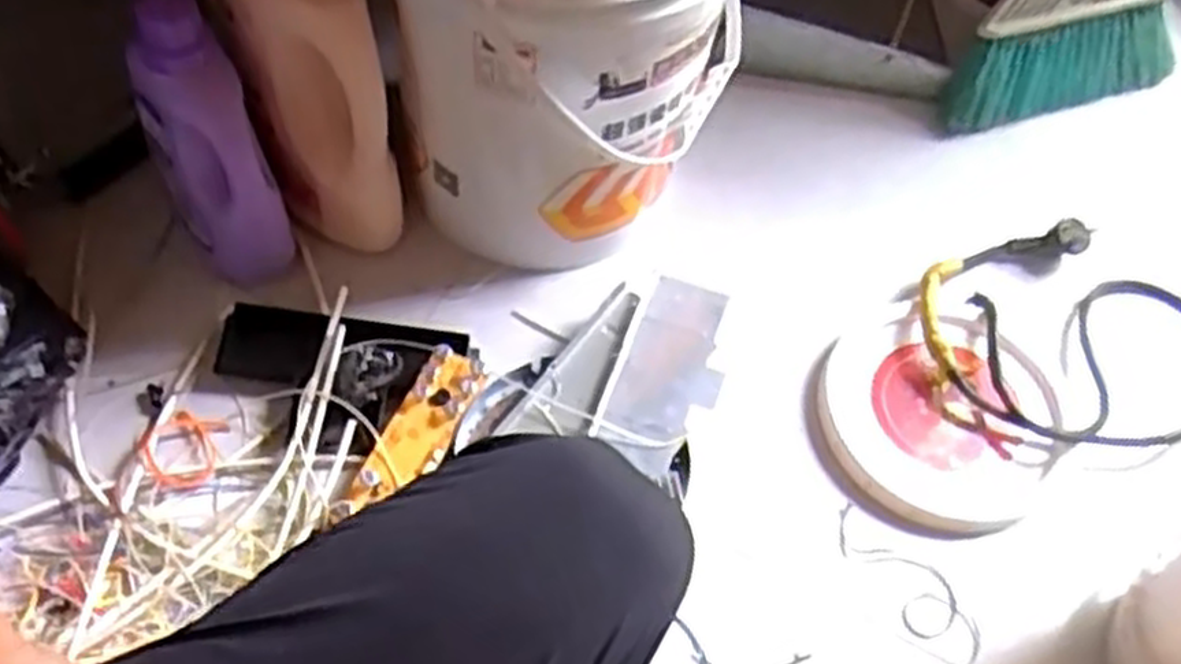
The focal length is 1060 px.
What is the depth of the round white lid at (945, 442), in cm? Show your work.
Opposite edges: (832, 343), (1014, 524)
Actual span ~ 23.8 cm
Span in the image = sqrt((1014 - 832)**2 + (524 - 343)**2) = 257 px
Depth = focal length * actual span / span in the image = 1060 * 23.8 / 257 = 98.2 cm
